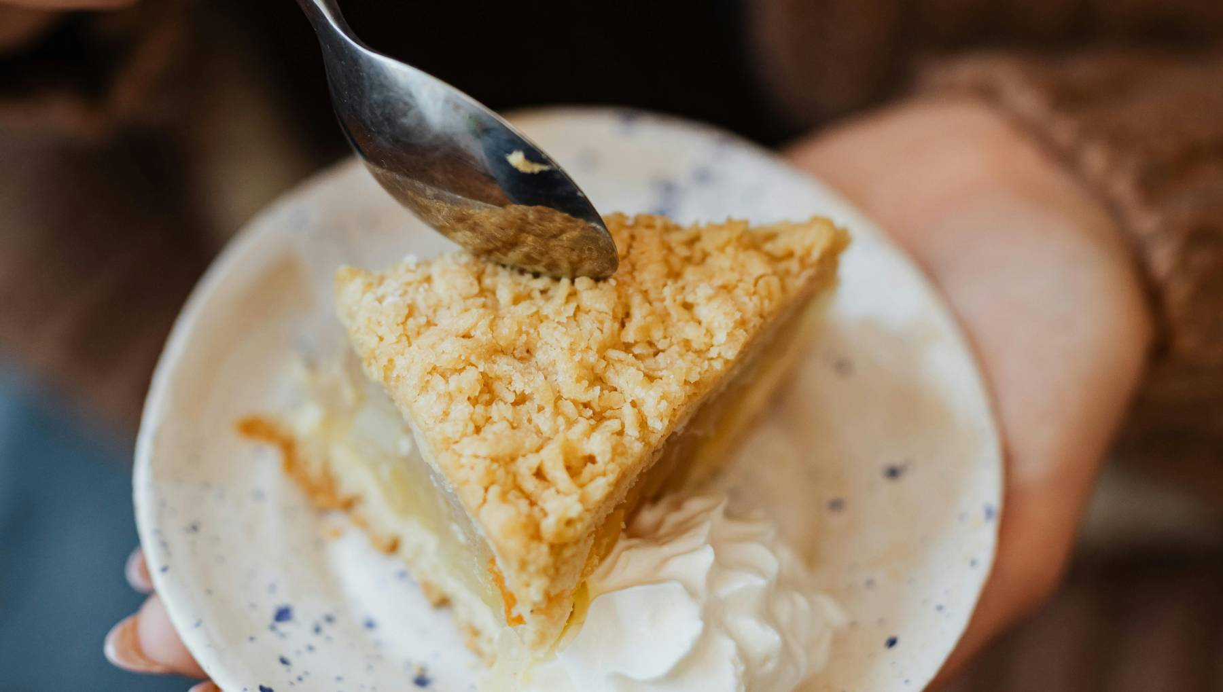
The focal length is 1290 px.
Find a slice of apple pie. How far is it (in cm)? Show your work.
Position in the image: (562, 401)
Endpoints: (367, 523), (837, 230)
Size in pixels = √((837 - 367)² + (523 - 230)²) = 554 px
Physical size ≈ 10.0 cm
Distance = focal length · physical size / size in pixels = 1290 · 10.0 / 554 = 23.3 cm
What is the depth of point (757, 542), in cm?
24.4
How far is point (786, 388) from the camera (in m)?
0.286
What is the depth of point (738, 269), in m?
0.245
